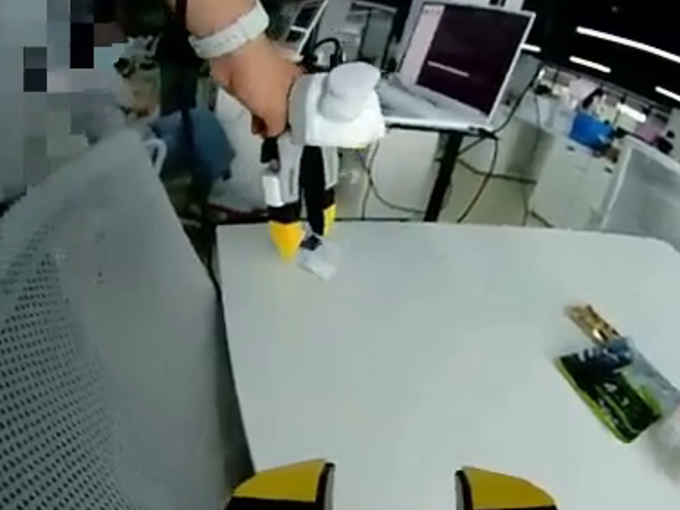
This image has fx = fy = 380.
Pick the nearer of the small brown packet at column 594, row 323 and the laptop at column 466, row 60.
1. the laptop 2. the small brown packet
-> 2
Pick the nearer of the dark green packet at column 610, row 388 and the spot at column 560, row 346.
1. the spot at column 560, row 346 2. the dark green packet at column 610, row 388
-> 2
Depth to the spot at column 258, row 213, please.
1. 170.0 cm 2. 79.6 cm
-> 1
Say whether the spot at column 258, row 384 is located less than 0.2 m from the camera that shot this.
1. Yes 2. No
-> 2
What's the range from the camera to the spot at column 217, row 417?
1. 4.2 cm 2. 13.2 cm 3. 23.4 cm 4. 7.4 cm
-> 3
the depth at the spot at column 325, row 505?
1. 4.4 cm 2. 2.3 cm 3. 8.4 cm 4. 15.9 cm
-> 3
